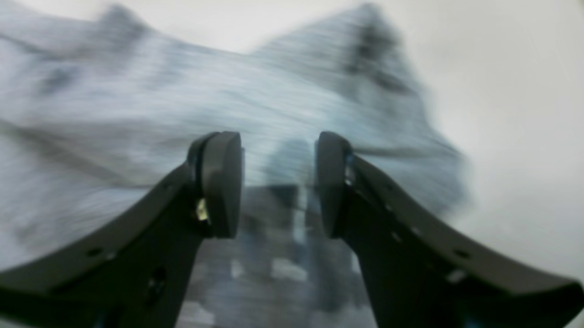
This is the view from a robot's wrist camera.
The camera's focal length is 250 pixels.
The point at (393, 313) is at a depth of 68 millimeters.
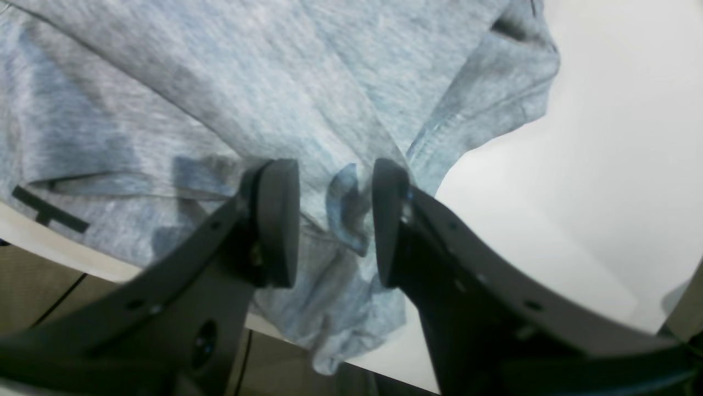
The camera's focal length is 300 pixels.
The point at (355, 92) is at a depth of 147 millimeters.
